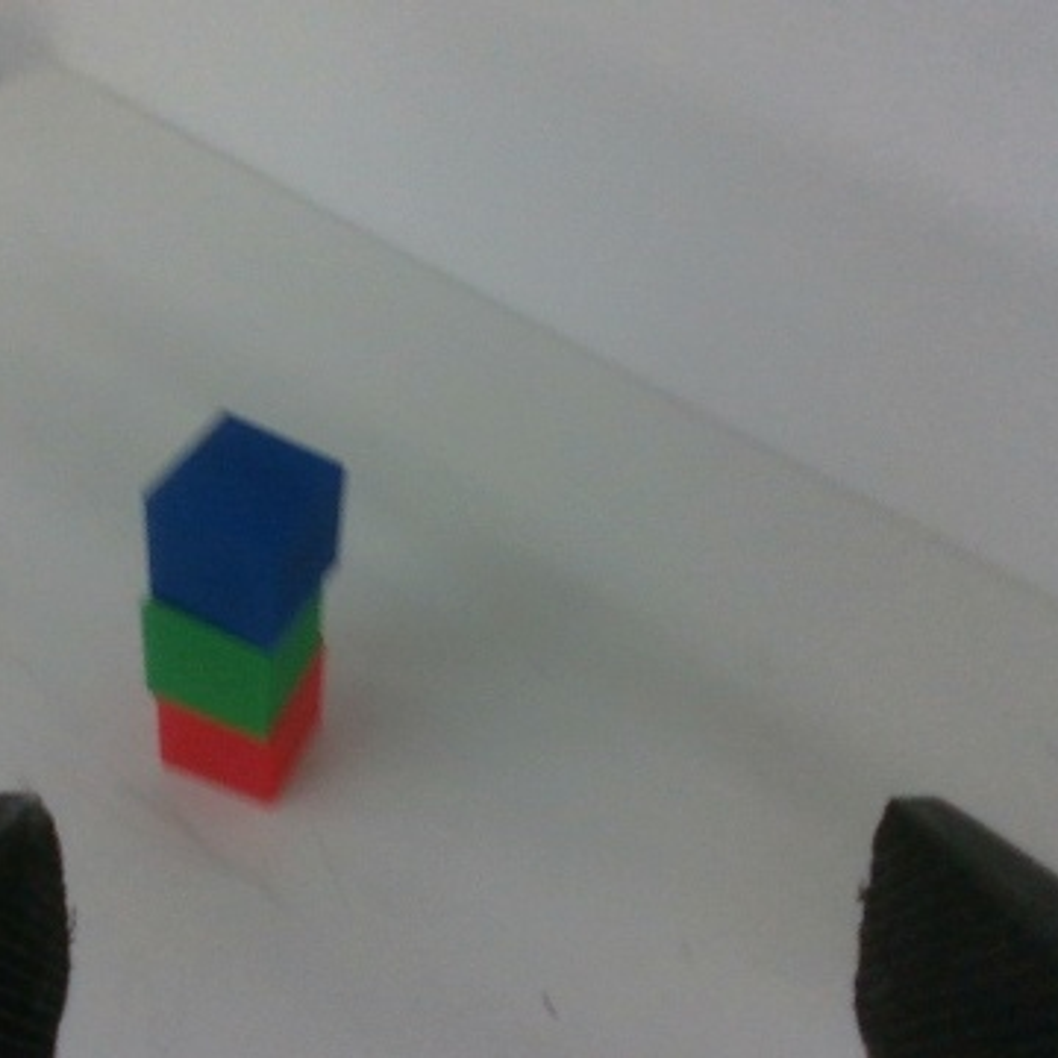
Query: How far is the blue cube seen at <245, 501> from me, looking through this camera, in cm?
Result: Close to 44.2 cm.
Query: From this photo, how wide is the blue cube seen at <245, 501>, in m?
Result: Approximately 0.068 m.
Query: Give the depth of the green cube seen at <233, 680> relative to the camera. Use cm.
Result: Looks like 47.8 cm.
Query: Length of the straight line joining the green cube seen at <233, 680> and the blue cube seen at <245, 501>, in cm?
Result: It's about 7.4 cm.
